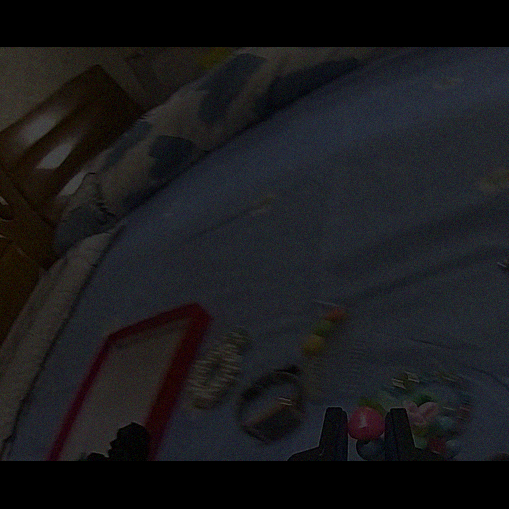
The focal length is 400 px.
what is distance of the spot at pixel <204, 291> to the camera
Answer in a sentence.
I'd say 0.496 meters.
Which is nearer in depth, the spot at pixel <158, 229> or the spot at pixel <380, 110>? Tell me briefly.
The spot at pixel <380, 110>, I think.
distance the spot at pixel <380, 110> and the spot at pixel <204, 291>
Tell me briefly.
Roughly 0.385 meters.
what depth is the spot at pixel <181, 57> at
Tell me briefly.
About 1.704 meters.
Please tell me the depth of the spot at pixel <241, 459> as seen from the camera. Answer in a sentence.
It's 0.263 meters away.
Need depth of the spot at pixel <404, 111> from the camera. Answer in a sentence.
Its depth is about 0.529 meters.
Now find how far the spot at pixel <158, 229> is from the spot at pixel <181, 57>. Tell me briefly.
Roughly 1.256 meters.
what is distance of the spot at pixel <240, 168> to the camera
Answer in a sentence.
I'd say 0.771 meters.
